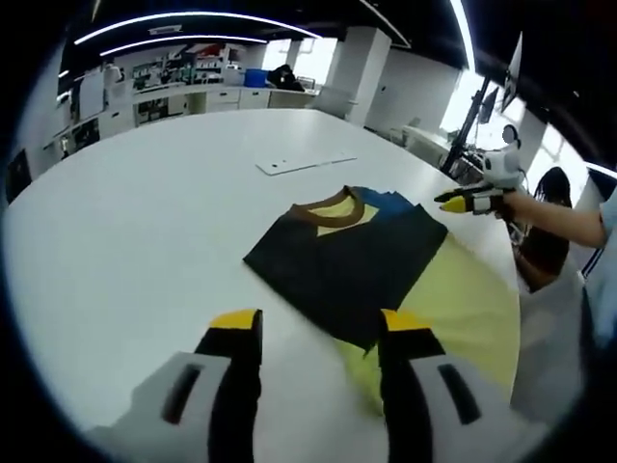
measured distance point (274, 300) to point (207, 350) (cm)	12.1
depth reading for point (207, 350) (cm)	6.5
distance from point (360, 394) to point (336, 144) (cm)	62.2
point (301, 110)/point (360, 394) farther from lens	point (301, 110)
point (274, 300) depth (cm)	18.4
